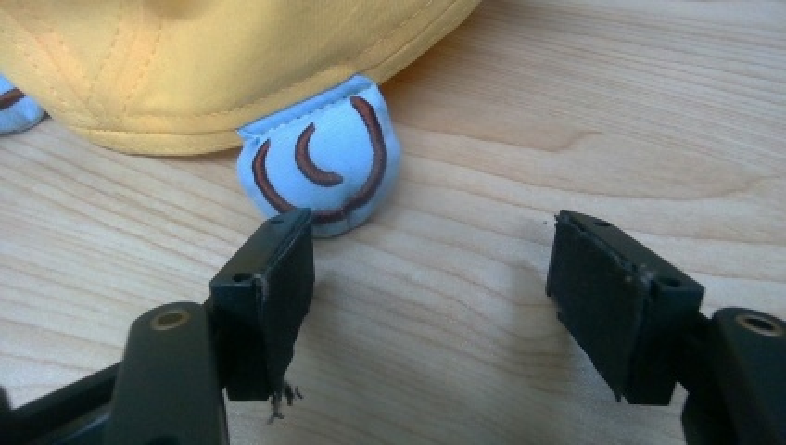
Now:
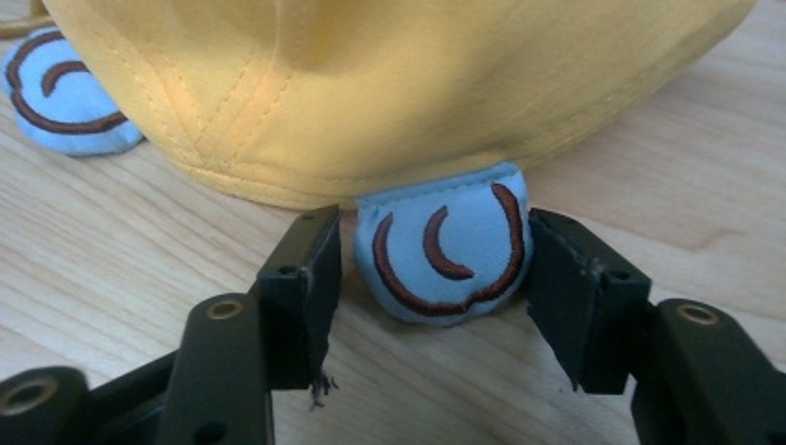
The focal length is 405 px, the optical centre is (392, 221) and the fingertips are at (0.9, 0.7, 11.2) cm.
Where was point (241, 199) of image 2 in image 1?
[143, 156]
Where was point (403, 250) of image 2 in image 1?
[279, 167]
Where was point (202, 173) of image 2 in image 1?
[101, 134]
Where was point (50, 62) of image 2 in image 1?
out of view
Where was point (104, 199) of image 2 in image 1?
[7, 172]
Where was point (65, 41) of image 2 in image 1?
out of view
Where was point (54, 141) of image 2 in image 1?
out of view
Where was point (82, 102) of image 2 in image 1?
out of view
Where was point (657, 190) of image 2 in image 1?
[524, 105]
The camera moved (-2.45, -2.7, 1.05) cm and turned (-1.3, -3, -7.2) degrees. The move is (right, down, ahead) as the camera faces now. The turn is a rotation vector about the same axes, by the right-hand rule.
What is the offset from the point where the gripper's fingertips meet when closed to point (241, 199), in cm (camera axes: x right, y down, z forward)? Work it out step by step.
Match in image 1: (143, 156)
Lens distortion: small
With the camera's turn undone = (143, 156) rotated by (1.3, 3, 7.2) degrees = (181, 120)
Parallax in y = 120 - 199 = -79 px
Pixels from centre = 120 - 221 = -101 px
Depth = (focal length × move down - pixels from centre × move ahead) / parallax = (405 × (-2.7) - (-101) × 1.05) / (-79) = (-1093.5 - (-106.05)) / (-79) = -987.45 / (-79) = 12.5 cm
Right of the camera = (x - centre x) × depth / focal length = (241 - 392) × 12.5 / 405 = -4.7 cm
Down from the camera = (y - centre y) × depth / focal length = (199 - 221) × 12.5 / 405 = -0.7 cm
From the fingertips = (right, down, depth) - fingertips = (-4.7, -0.7, 12.5) - (0.9, 0.7, 11.2) = (-5.6, -1.4, 1.3) cm
Between the fingers? no
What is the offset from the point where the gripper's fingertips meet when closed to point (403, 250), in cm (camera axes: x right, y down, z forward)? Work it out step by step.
Match in image 1: (279, 167)
Lens distortion: small
With the camera's turn undone = (279, 167) rotated by (1.3, 3, 7.2) degrees = (309, 146)
Parallax in y = 146 - 250 = -104 px
Pixels from centre = 146 - 221 = -75 px
Depth = (focal length × move down - pixels from centre × move ahead) / parallax = (405 × (-2.7) - (-75) × 1.05) / (-104) = (-1093.5 - (-78.75)) / (-104) = -1014.75 / (-104) = 9.8 cm
Right of the camera = (x - centre x) × depth / focal length = (403 - 392) × 9.8 / 405 = 0.3 cm
Down from the camera = (y - centre y) × depth / focal length = (250 - 221) × 9.8 / 405 = 0.7 cm
From the fingertips = (right, down, depth) - fingertips = (0.3, 0.7, 9.8) - (0.9, 0.7, 11.2) = (-0.6, 0.0, -1.4) cm
Between the fingers? yes
